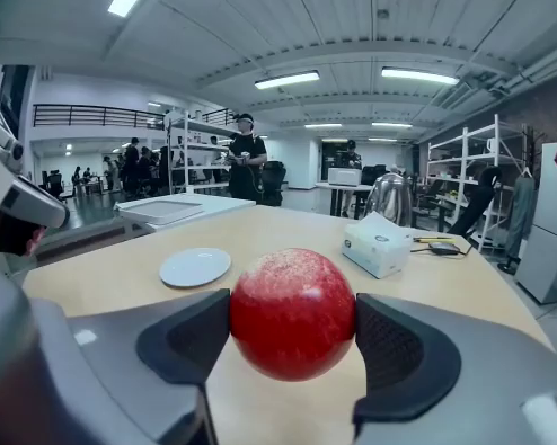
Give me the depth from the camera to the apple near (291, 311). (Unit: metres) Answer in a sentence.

The camera is separated from the apple near (291, 311) by 0.07 metres.

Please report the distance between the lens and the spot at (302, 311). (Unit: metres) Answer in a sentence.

The spot at (302, 311) is at a depth of 0.07 metres.

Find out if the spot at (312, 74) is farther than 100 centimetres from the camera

Yes

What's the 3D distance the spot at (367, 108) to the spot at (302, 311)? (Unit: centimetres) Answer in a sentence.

The vector from the spot at (367, 108) to the spot at (302, 311) has a length of 521 centimetres.

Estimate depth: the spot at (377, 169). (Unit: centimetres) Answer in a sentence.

The spot at (377, 169) sits 335 centimetres from the camera.

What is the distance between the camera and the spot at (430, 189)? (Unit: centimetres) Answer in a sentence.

The camera is separated from the spot at (430, 189) by 257 centimetres.

